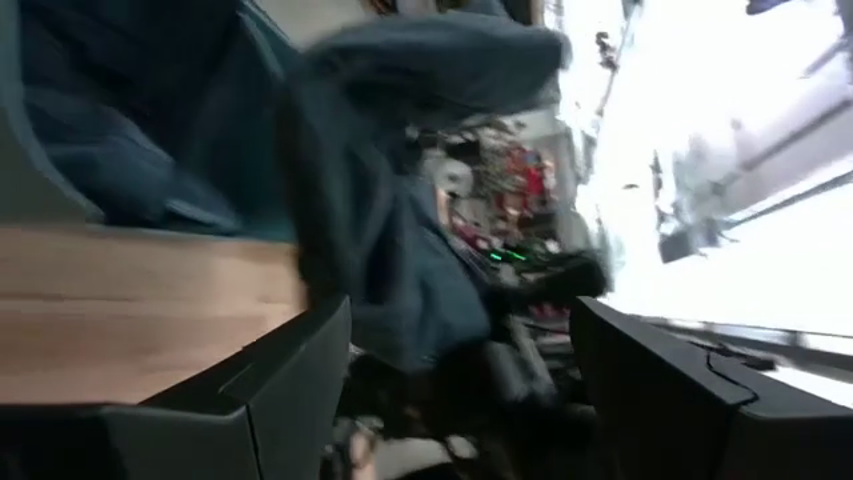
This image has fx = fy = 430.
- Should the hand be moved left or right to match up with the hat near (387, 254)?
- Left.
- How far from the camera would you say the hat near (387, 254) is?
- Approximately 0.169 metres.
